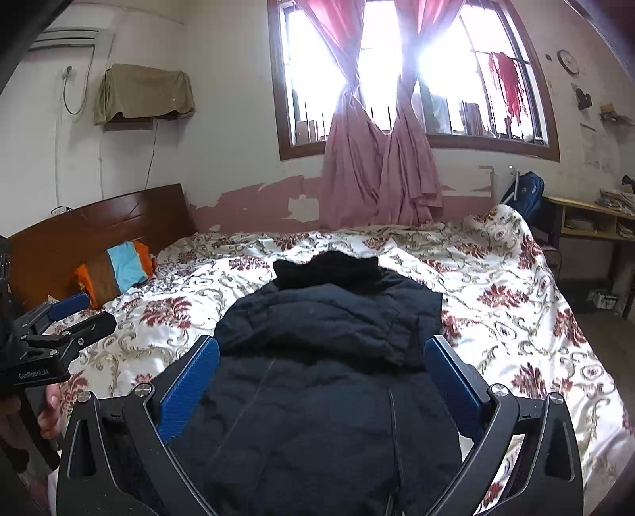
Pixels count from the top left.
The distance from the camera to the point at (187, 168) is 1.6 metres.
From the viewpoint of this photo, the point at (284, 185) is 1.5 metres away.
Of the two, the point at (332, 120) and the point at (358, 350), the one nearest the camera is the point at (358, 350).
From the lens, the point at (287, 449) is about 0.2 metres away.
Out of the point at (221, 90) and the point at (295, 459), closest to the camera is the point at (295, 459).
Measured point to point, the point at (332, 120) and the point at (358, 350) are 1.3 metres apart.
